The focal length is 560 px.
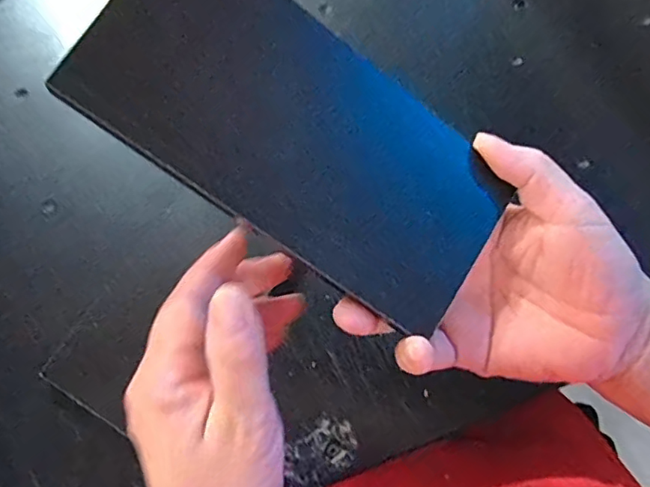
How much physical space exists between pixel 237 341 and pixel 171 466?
0.180 ft

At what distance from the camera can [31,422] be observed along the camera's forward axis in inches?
13.33

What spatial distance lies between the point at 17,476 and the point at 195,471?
18.5 cm

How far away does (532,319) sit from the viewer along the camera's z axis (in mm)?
269

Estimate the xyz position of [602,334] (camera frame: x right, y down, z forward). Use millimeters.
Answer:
(125, 41, 257)

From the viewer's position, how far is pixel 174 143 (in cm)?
21.6

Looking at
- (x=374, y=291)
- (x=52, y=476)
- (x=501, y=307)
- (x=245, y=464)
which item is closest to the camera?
(x=245, y=464)

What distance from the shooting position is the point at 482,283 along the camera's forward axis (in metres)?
0.279

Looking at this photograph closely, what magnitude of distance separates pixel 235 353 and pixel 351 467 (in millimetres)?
167

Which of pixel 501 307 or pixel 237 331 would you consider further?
pixel 501 307

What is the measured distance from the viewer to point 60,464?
33.1 centimetres

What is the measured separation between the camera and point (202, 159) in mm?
219

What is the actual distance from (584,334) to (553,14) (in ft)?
1.462

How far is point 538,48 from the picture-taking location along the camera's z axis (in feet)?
1.955

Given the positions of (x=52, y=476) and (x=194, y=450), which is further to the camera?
(x=52, y=476)

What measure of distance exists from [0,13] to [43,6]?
40 mm

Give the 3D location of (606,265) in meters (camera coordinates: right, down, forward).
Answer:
(0.124, 0.010, 0.251)

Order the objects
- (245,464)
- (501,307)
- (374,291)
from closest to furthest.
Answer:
(245,464), (374,291), (501,307)

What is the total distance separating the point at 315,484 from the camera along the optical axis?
1.108ft

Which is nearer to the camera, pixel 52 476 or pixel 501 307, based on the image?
pixel 501 307

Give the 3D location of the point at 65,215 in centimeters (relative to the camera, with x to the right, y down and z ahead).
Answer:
(-18.8, -2.0, 39.5)

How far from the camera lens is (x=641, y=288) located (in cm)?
26.3

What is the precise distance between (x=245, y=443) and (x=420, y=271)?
10.4 cm
